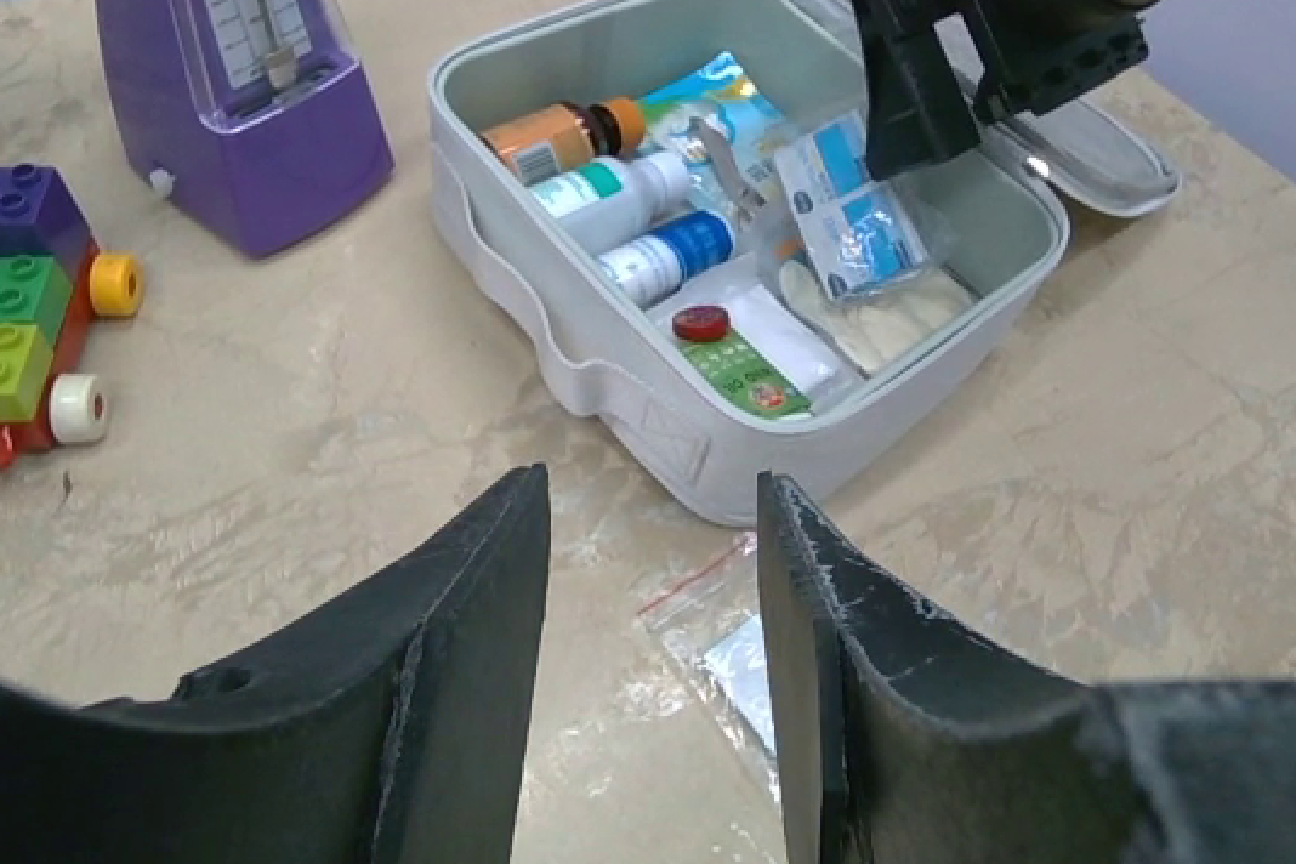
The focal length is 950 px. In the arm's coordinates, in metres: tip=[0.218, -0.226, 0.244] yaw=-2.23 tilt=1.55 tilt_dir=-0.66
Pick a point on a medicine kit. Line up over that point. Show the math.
Medicine kit: at (809, 382)
Where the gripper would land: (557, 837)
Offset right in the image ≈ 0.095 m
Offset up in the image ≈ 0.183 m
Image right, in the arm's axes = (cos(yaw), sin(yaw)) = (cos(-2.23), sin(-2.23)) = (-0.612, -0.790)
Image up, in the arm's axes = (-sin(yaw), cos(yaw)) = (0.790, -0.612)
Move = offset right × image right + offset up × image up = 0.095 × (-0.612, -0.790) + 0.183 × (0.790, -0.612) = (0.086, -0.187) m
New position = tip + move = (0.218, -0.226) + (0.086, -0.187) = (0.304, -0.413) m
Length of the move = √(0.086² + (-0.187)²) = 0.206 m
Lined up to begin with (within 0.02 m)? 0.206 ≥ 0.02, so no
